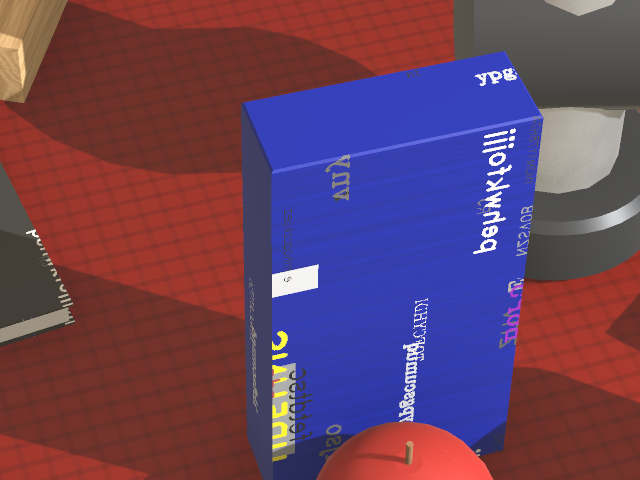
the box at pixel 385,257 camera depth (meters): 0.711
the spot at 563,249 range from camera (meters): 0.860
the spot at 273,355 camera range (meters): 0.729
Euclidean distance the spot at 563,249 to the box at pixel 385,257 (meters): 0.169
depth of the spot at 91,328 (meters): 0.856
